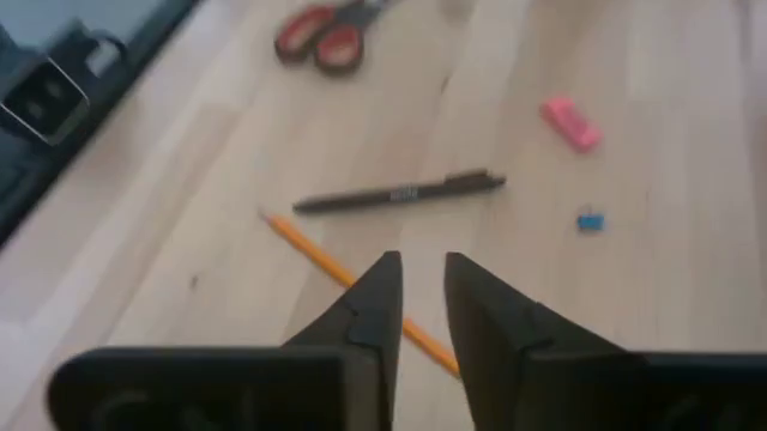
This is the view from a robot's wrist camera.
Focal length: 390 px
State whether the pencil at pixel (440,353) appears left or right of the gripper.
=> Right.
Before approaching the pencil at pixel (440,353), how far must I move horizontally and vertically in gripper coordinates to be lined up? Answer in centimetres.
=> 2 centimetres to the right / 10 centimetres down.
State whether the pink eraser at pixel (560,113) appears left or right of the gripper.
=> Right.
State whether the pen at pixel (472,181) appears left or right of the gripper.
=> Right.
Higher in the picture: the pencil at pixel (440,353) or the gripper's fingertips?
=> The gripper's fingertips.
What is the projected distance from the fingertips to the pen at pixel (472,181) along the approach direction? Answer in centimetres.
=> 16 centimetres.
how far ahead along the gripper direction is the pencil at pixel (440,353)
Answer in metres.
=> 0.08 metres.
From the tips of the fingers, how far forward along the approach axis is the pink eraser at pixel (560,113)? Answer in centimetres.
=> 21 centimetres.
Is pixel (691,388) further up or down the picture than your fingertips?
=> Down.
